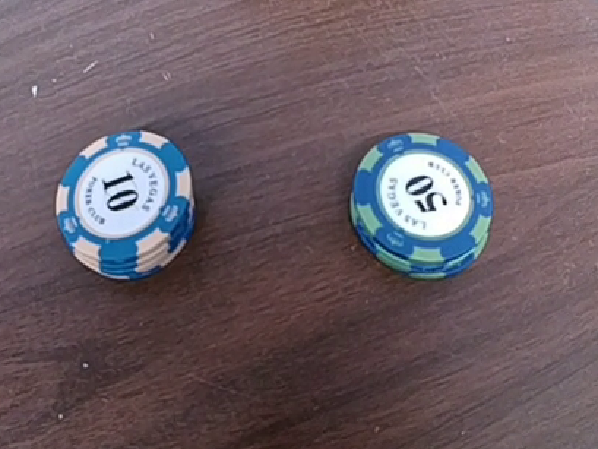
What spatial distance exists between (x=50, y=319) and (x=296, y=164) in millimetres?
89

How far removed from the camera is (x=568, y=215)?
0.15 m

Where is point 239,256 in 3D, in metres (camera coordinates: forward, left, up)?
(0.141, 0.017, -0.009)

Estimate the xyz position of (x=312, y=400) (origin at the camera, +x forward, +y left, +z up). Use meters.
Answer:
(0.126, -0.004, -0.046)

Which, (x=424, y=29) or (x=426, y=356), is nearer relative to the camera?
(x=426, y=356)

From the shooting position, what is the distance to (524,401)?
125 mm

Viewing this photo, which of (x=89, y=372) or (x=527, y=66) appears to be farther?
(x=527, y=66)

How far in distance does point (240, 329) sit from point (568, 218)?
110mm

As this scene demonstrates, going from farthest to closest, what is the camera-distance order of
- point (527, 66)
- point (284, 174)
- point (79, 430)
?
point (527, 66)
point (284, 174)
point (79, 430)

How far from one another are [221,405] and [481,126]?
0.399ft

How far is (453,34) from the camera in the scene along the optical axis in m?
0.18

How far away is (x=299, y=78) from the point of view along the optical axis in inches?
6.55

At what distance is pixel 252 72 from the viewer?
167mm

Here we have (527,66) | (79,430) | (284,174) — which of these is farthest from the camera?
(527,66)

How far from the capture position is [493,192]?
5.91 inches

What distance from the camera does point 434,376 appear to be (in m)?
0.13

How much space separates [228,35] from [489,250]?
0.12 m

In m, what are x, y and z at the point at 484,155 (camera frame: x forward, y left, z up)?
(0.155, -0.061, 0.023)

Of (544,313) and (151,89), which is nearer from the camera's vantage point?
(544,313)

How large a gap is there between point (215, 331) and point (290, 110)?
75mm

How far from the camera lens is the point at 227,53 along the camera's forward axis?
0.17m

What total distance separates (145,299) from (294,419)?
2.11 inches

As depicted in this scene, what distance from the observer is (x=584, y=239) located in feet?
0.47
